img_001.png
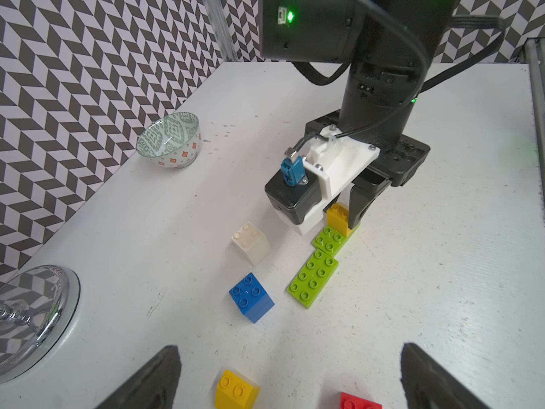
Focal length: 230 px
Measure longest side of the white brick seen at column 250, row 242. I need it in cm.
4.6
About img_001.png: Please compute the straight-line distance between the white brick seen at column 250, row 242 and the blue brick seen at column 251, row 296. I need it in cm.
6.1
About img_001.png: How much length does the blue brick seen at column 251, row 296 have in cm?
4.4
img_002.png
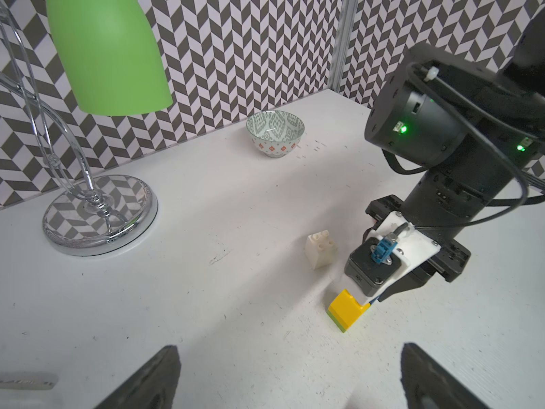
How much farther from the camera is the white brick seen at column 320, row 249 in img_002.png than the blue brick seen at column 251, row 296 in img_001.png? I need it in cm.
6.1
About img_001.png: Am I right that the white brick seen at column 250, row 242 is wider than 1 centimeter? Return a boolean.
True
